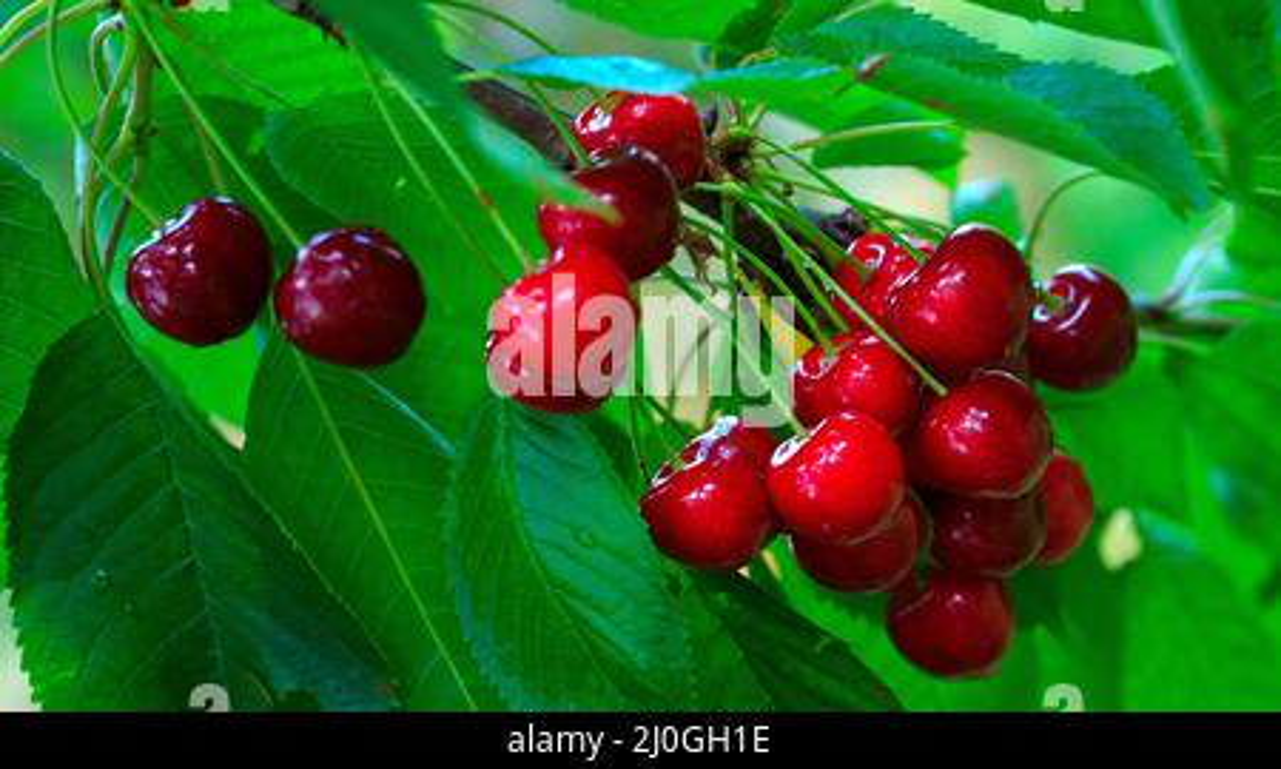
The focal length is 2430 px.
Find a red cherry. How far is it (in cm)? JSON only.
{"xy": [562, 331], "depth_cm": 36.6}
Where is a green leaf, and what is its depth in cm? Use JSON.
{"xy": [1014, 95], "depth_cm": 34.5}
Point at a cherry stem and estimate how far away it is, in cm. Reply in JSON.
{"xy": [419, 169], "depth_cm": 38.9}
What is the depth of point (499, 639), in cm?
39.3
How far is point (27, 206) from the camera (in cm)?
43.0
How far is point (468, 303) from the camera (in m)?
0.454
